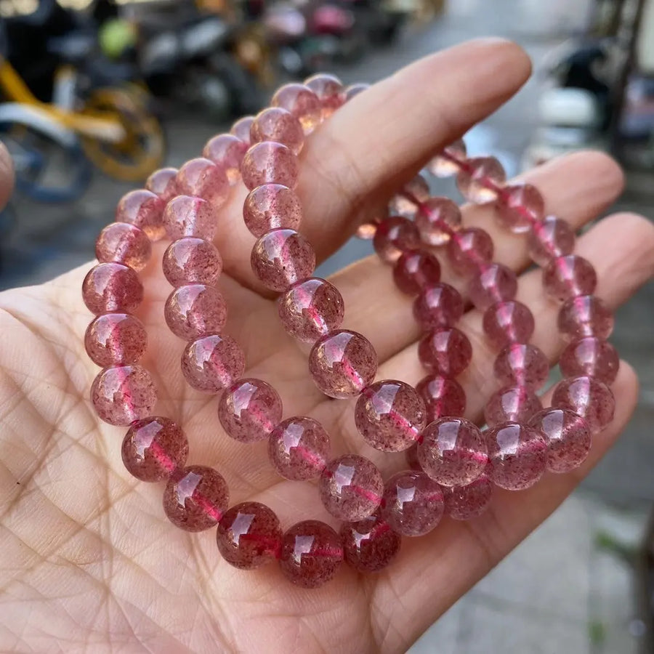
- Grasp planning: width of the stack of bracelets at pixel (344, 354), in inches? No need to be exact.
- It measures about 3 inches.
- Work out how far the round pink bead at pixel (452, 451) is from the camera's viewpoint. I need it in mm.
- Depth: 127 millimeters.
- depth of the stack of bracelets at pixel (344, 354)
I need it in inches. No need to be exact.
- The depth is 5 inches.
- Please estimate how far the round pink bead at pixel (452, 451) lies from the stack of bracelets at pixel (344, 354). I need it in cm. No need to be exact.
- 2 centimeters
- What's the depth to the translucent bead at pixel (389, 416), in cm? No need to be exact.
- It's 13 centimeters away.
